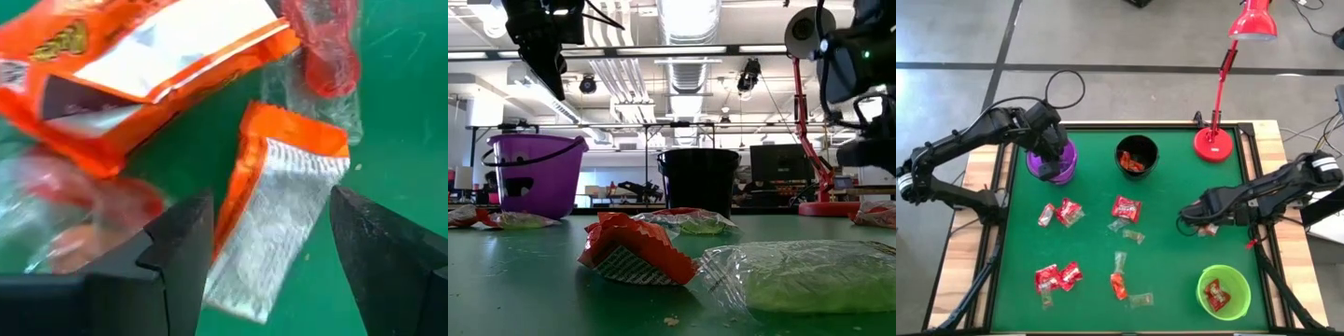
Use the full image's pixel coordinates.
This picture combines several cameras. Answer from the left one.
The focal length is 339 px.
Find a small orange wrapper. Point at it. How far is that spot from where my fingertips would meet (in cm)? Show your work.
Where the fingertips would meet: at (281, 204), depth ≈ 10.9 cm
Small orange wrapper: at (276, 206), depth ≈ 11.2 cm
Ahead = object depth − fingertip depth = 11.2 − 10.9 = 0.3 cm
Right of the fingertips ≈ -0.1 cm
Down from the fingertips ≈ 0.1 cm
Total distance = √(ahead² + right² + down²) = √(0.3² + (-0.1)² + 0.1²) = 0.3 cm
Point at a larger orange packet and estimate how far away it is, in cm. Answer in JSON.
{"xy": [121, 51], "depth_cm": 9.1}
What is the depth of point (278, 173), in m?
0.109
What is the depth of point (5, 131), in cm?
10.3
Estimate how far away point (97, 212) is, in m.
0.106
